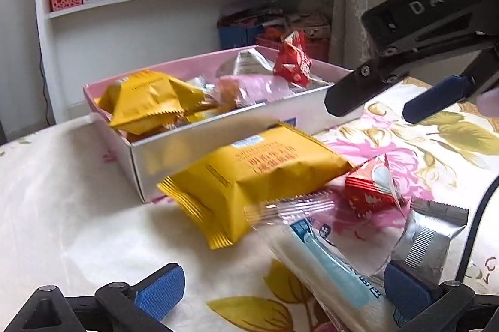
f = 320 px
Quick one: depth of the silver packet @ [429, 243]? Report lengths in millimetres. Maybe 131 millimetres.
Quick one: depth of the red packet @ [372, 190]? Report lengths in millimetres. Maybe 178 millimetres.
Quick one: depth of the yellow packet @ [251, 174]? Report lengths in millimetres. Maybe 176 millimetres.
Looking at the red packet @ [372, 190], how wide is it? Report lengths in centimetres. Roughly 3.1 centimetres.
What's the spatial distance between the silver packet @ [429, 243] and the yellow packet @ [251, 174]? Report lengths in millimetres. About 100 millimetres, straight-line.
